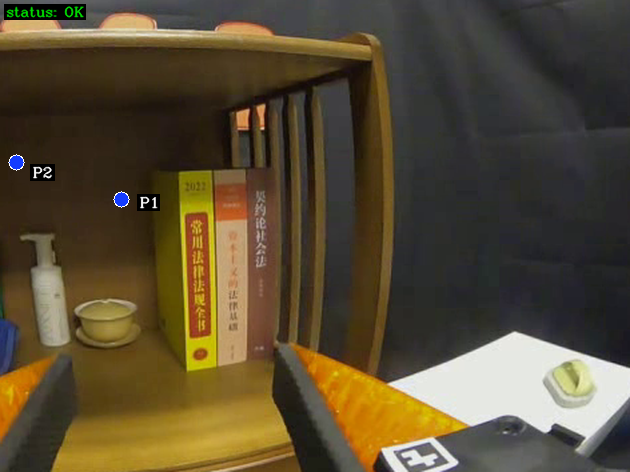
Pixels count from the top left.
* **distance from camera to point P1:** 609 millimeters
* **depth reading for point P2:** 516 millimeters
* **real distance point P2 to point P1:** 174 millimeters
